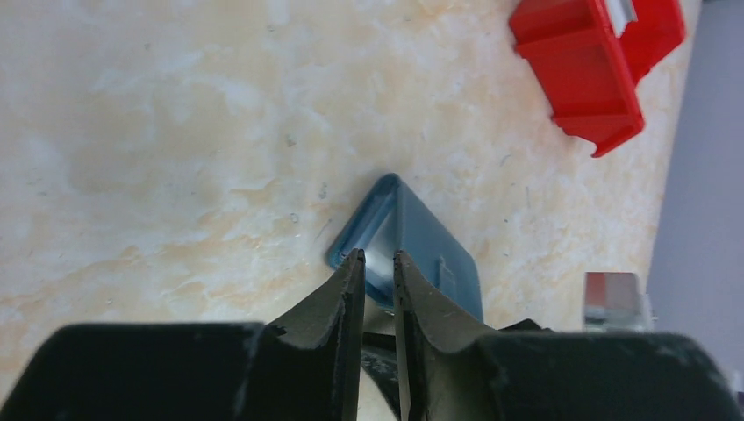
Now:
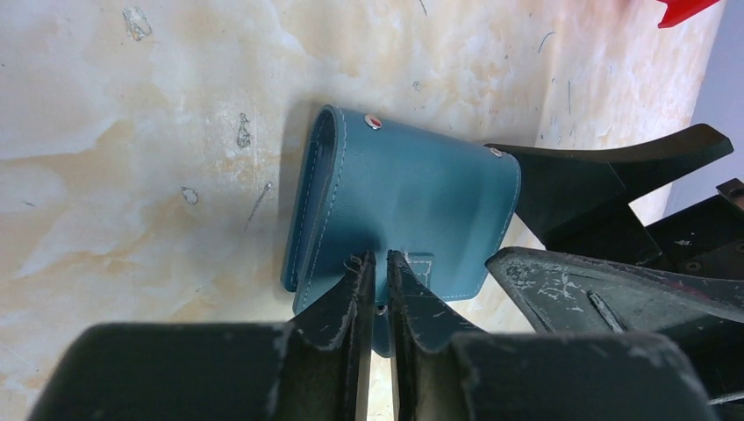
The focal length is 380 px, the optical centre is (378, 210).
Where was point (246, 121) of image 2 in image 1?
[325, 186]
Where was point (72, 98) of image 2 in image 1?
[260, 167]
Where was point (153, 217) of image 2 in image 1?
[276, 225]
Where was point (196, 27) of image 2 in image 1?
[312, 142]
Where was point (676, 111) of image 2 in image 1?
[638, 220]
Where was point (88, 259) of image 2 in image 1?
[246, 239]
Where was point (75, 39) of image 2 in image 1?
[267, 144]
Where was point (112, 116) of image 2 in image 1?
[272, 176]
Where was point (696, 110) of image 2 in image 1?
[661, 222]
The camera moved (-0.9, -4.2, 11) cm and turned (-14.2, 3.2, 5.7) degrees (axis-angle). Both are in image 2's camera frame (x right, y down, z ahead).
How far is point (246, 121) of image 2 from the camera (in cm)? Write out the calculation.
Same point in image 1: (325, 186)
Lens distortion: small
With the camera's turn undone = (325, 186) rotated by (14.2, -3.2, -5.7) degrees = (293, 94)
Parallax in x = 293 - 246 = 47 px
Pixels from centre = 293 - 378 = -85 px
Depth = (focal length · move right - pixels from centre · move ahead) / parallax = (380 · (-0.9) - (-85) · 11) / 47 = (-342 - (-935)) / 47 = 593 / 47 = 12.6 cm
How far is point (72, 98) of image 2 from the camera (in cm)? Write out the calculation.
Same point in image 1: (260, 167)
Lens distortion: small
With the camera's turn undone = (260, 167) rotated by (14.2, -3.2, -5.7) degrees = (220, 79)
Parallax in x = 220 - 72 = 148 px
Pixels from centre = 220 - 378 = -158 px
Depth = (focal length · move right - pixels from centre · move ahead) / parallax = (380 · (-0.9) - (-158) · 11) / 148 = (-342 - (-1738)) / 148 = 1396 / 148 = 9.4 cm
